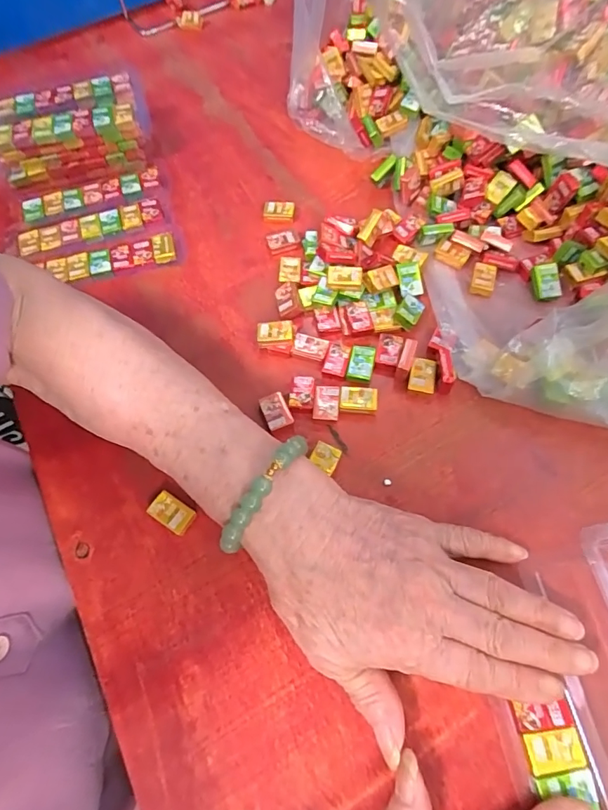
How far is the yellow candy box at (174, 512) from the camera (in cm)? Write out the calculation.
Edge pixels: (153, 500), (189, 526)
Actual span ~ 2.8 cm
Apparent span = sqrt((189 - 153)**2 + (526 - 500)**2) = 44 px
Focal length ~ 460 px
Distance from the camera = focal length * actual span / apparent span = 460 * 2.8 / 44 = 29.3 cm
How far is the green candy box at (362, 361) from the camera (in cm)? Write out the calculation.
Edge pixels: (365, 345), (357, 382)
Actual span ~ 2.6 cm
Apparent span = sqrt((365 - 357)**2 + (382 - 345)**2) = 38 px
Distance from the camera = focal length * actual span / apparent span = 460 * 2.6 / 38 = 31.5 cm
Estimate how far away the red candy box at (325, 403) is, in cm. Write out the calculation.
Edge pixels: (325, 385), (325, 421)
Actual span ~ 2.4 cm
Apparent span = 421 - 385 = 36 px
Distance from the camera = focal length * actual span / apparent span = 460 * 2.4 / 36 = 30.7 cm
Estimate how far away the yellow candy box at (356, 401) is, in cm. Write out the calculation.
Edge pixels: (339, 400), (377, 400)
Actual span ~ 2.6 cm
Apparent span = 377 - 339 = 38 px
Distance from the camera = focal length * actual span / apparent span = 460 * 2.6 / 38 = 31.5 cm
